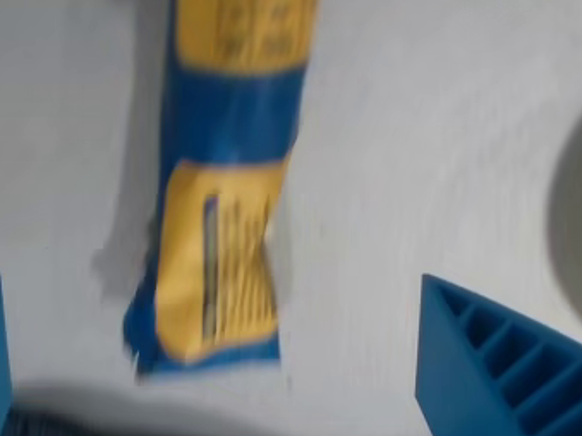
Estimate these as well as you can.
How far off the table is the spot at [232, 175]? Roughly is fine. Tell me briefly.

Its height is 35 mm.

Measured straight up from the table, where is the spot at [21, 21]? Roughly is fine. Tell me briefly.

Its height is 0 mm.

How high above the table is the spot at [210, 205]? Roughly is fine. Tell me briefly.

It's 34 mm up.

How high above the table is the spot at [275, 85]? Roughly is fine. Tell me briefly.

Its height is 34 mm.

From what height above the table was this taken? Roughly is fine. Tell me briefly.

It's 256 mm up.

